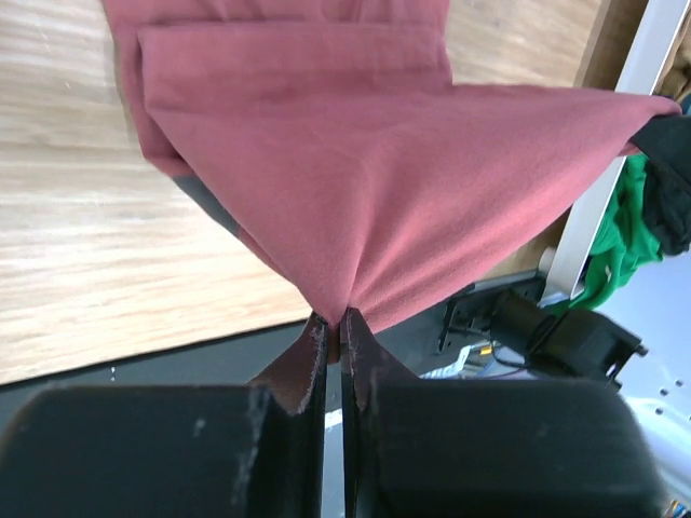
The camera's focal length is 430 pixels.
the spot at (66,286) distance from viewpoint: 226 mm.
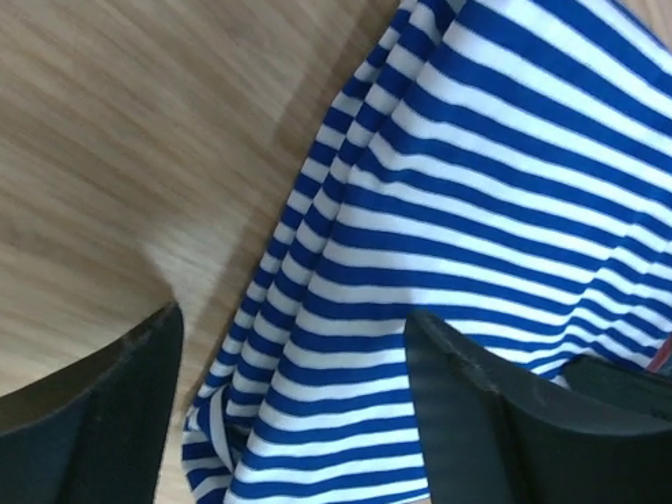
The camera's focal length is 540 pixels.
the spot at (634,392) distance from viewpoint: 228 mm.
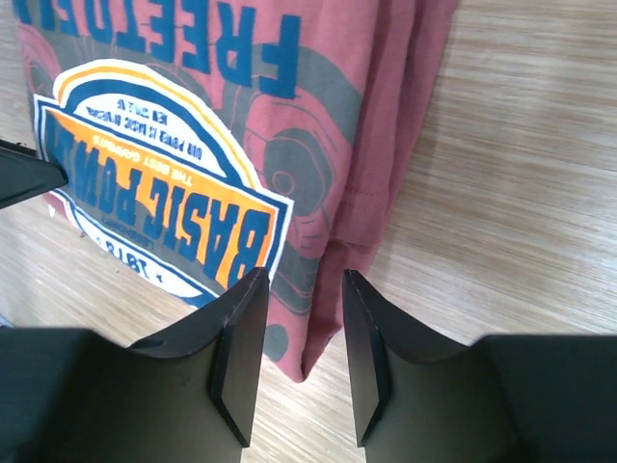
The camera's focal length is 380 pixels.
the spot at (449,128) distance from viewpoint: 139 mm.
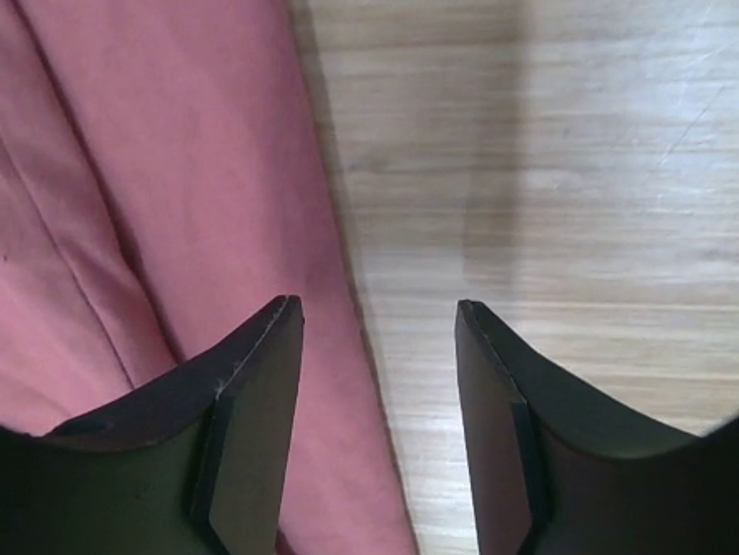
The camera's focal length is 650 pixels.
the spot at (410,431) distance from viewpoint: 191 mm.
